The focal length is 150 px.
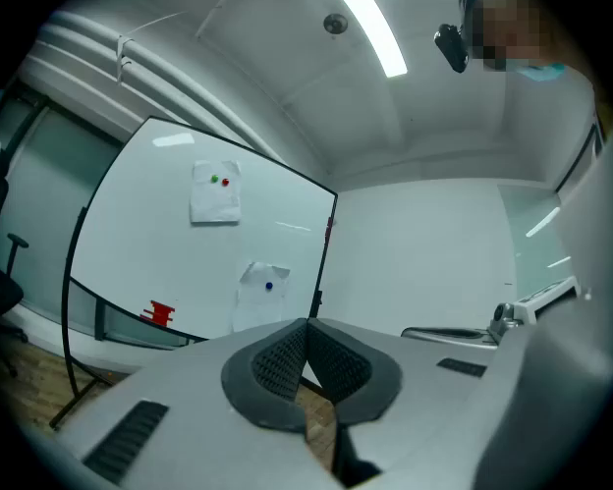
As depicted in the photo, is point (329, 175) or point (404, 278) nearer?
point (404, 278)

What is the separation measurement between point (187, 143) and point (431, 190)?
2.088 meters

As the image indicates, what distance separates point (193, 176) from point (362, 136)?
2309 millimetres

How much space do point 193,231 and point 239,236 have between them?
0.619ft

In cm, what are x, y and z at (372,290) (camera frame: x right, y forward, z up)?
(63.4, 131.6, -43.2)

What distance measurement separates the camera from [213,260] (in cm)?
52.6

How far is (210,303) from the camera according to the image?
49.4 centimetres

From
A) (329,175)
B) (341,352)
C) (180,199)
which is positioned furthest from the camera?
(329,175)

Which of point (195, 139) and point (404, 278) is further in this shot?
point (404, 278)

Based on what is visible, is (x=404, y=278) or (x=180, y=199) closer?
(x=180, y=199)

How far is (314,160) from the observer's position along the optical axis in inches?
91.21

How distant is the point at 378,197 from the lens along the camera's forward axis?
5.558 feet

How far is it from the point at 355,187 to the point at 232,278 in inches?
81.36

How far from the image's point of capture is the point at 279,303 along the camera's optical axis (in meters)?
0.621

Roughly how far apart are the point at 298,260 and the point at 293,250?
52 millimetres

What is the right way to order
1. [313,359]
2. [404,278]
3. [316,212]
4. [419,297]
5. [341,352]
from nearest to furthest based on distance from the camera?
[341,352]
[313,359]
[316,212]
[419,297]
[404,278]

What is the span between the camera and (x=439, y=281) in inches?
38.51

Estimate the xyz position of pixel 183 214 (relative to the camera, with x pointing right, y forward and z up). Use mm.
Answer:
(-494, 489, 123)

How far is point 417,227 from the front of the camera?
4.135 feet

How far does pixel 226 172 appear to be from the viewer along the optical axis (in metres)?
0.590

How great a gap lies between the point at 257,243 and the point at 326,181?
229.7cm

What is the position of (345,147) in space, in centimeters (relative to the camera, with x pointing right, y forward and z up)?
(63.6, 213.7, 159.7)

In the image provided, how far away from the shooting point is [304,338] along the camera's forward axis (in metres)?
0.096
